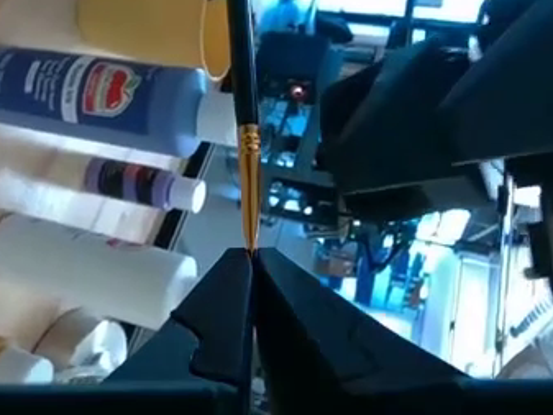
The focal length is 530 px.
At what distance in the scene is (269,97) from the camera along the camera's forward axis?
12.390ft

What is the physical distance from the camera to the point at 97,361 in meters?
0.440

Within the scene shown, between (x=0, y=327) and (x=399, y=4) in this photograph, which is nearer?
(x=0, y=327)

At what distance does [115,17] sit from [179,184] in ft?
0.450

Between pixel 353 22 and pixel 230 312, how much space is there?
4.557 meters

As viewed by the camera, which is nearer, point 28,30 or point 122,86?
point 122,86

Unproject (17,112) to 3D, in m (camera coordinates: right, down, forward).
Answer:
(-0.149, -0.055, 0.291)

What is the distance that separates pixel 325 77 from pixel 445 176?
3.697 meters

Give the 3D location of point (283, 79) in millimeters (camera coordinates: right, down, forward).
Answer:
(39, -881, 3676)

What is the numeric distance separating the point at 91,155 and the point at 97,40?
0.100 metres

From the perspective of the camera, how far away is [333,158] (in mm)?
142

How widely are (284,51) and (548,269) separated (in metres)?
3.750

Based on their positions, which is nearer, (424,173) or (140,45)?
(424,173)

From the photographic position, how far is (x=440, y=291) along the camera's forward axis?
4203 millimetres

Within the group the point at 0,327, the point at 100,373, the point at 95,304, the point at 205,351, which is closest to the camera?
the point at 205,351

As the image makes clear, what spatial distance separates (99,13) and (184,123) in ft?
0.531

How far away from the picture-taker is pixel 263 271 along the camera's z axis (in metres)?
0.094

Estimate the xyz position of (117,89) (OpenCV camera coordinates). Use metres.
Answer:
(-0.084, -0.063, 0.273)

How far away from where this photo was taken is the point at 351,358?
0.215 ft

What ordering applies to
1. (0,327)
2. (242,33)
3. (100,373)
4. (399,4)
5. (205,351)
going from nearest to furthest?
(205,351) → (242,33) → (0,327) → (100,373) → (399,4)

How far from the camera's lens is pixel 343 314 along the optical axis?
0.078 m

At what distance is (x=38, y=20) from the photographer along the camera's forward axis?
340 mm

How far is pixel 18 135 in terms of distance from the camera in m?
0.346
